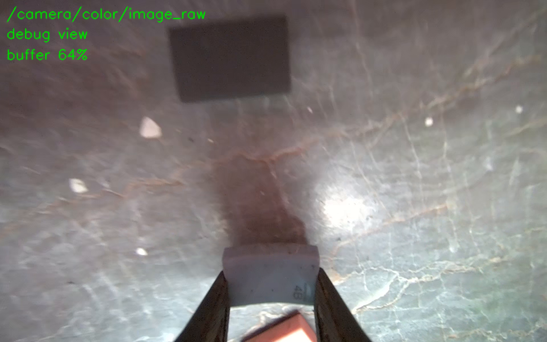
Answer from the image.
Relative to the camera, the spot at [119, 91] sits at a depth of 8.4 cm.
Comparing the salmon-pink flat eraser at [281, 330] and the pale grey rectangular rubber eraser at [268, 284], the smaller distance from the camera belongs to the pale grey rectangular rubber eraser.
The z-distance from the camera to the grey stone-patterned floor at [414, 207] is 9.6 cm.
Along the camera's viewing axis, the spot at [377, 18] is 7.6 cm out.
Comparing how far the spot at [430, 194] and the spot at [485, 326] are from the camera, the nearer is the spot at [430, 194].
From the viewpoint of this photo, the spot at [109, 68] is 8.2 cm away.
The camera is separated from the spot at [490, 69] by 8.0 cm.
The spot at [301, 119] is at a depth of 8.6 cm.
